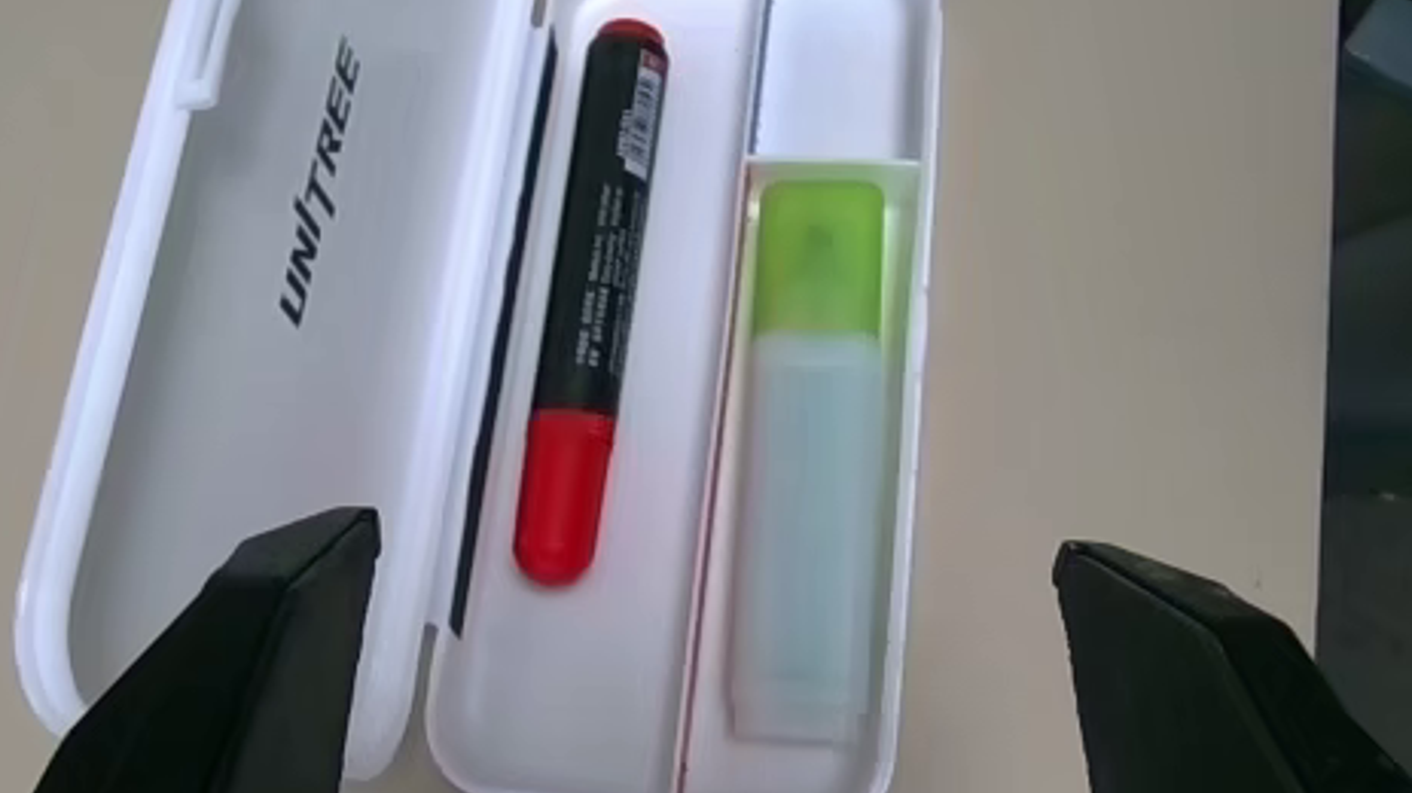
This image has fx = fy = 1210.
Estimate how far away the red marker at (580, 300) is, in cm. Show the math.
Physical size ~ 1.7 cm
Opposite edges: (551, 296), (632, 308)
Size in the image = sqrt((632 - 551)**2 + (308 - 296)**2) = 82 px
Depth = focal length * physical size / size in the image = 1210 * 1.7 / 82 = 25.1 cm
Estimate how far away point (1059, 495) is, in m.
0.23
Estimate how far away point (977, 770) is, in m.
0.22
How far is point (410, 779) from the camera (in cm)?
23.5
